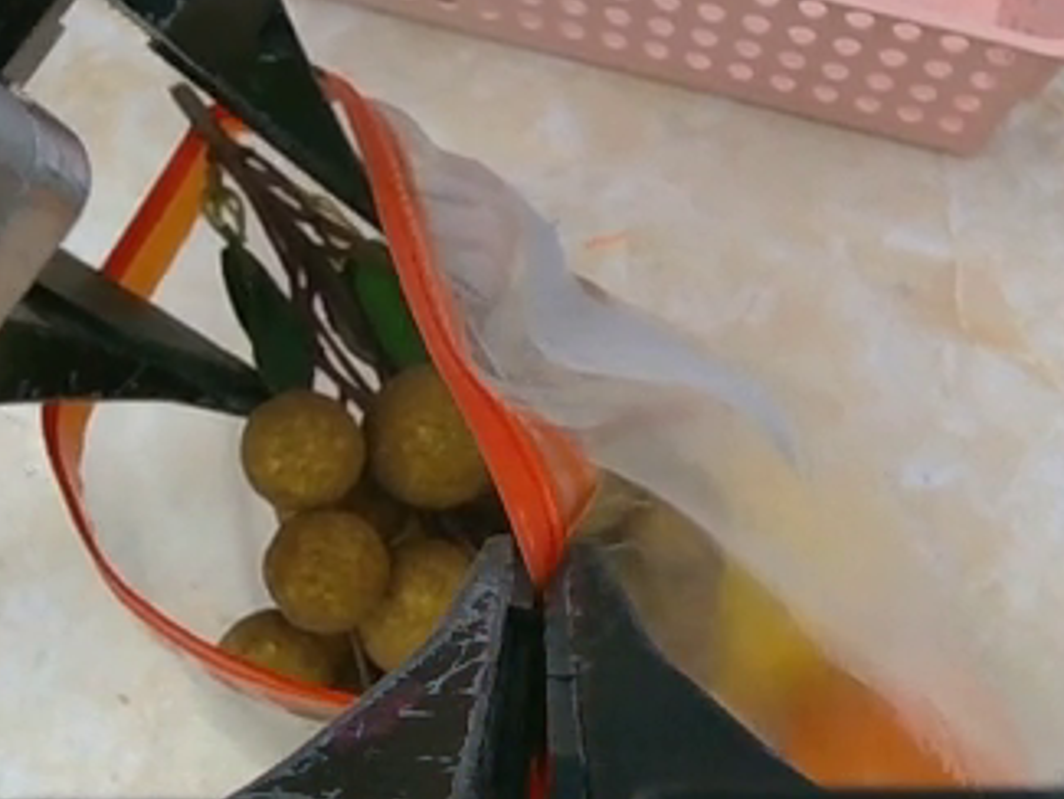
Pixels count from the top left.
Operator: I'd like the distance from the camera to the yellow fruit near <302, 443>.
Robot: 9.1 inches
Operator: Looking at the picture, what's the actual width of the yellow fruit near <302, 443>?
Robot: 0.9 inches
